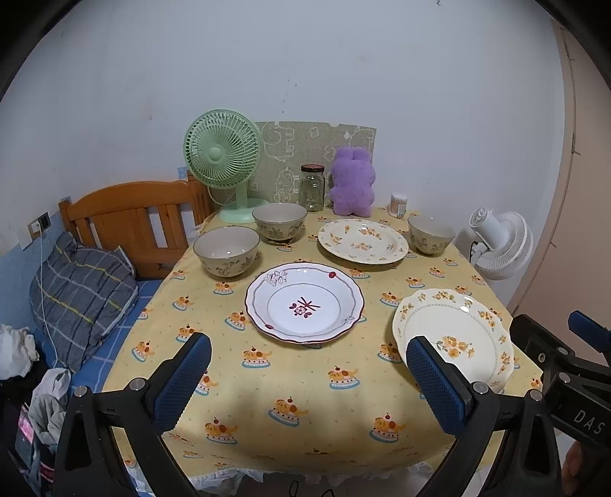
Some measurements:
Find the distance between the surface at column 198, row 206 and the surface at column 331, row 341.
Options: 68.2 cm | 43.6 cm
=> 68.2 cm
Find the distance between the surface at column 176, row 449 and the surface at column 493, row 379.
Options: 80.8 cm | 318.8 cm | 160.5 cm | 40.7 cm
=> 40.7 cm
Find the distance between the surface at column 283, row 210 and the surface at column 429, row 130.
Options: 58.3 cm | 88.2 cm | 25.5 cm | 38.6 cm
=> 58.3 cm
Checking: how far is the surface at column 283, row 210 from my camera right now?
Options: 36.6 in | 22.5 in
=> 22.5 in
